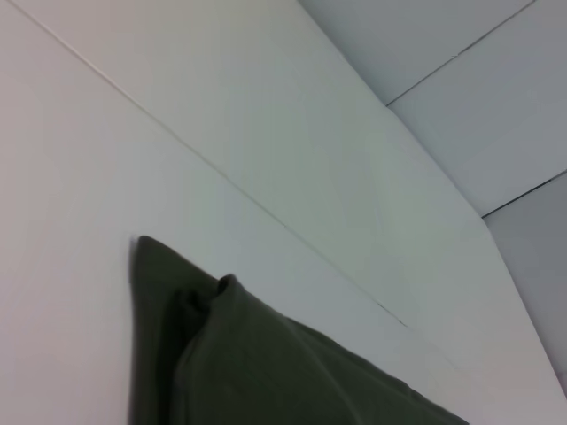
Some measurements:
**Question:** depth of the point at 367,178
A) 98.9 inches B) 13.0 inches C) 50.2 inches D) 25.5 inches
**Answer:** D)

**Question:** From this vantage point, how far off is the point at 362,170?
A) 25.7 inches B) 12.9 inches
**Answer:** A)

**Question:** Who's closer to the camera, the point at 39,229 or the point at 523,115?
A) the point at 39,229 B) the point at 523,115
**Answer:** A)

**Question:** Can you estimate how far the point at 504,179 is from the point at 367,178?
A) 24.5 inches B) 48.3 inches
**Answer:** A)

**Question:** Between the point at 291,76 and the point at 504,179, which is at greater depth?
A) the point at 291,76 B) the point at 504,179
**Answer:** B)

